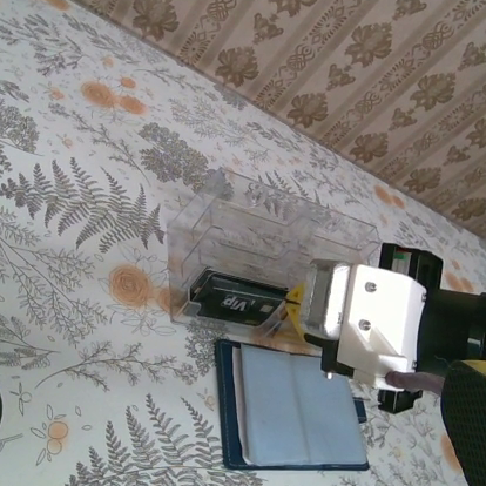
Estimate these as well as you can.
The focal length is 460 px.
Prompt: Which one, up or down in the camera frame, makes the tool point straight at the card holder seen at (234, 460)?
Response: Down.

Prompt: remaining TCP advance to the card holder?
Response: ~164 mm.

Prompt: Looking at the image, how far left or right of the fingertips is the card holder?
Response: 16 mm to the right.

